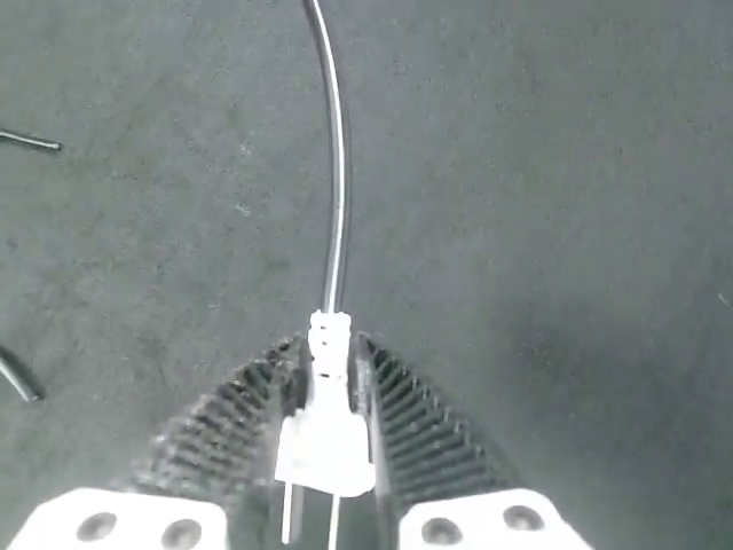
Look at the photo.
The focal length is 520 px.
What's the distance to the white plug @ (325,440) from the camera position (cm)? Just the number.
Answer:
11.6
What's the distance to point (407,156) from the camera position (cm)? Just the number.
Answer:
24.8
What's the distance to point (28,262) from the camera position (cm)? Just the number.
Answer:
25.2
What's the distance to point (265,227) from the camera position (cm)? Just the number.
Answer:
24.8
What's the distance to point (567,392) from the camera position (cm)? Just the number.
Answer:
23.3
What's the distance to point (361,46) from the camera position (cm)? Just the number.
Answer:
25.4
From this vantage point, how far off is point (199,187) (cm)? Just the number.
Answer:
25.1
